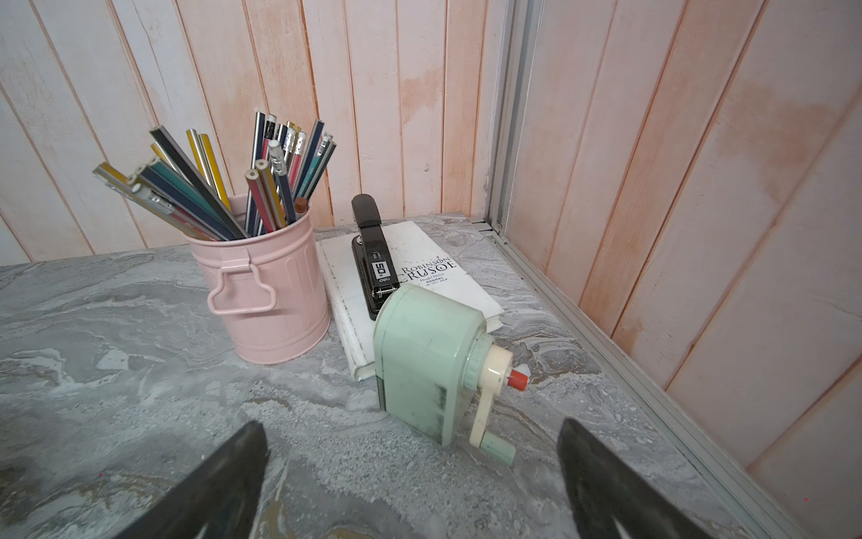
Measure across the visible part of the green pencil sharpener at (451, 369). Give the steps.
Real size ≈ 8.9 cm
Endpoints: (427, 435), (475, 309)
Size in pixels = √((475 - 427)² + (435 - 309)²) = 135 px
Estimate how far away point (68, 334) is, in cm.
31.4
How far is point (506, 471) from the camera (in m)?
0.195
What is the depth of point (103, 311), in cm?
34.4
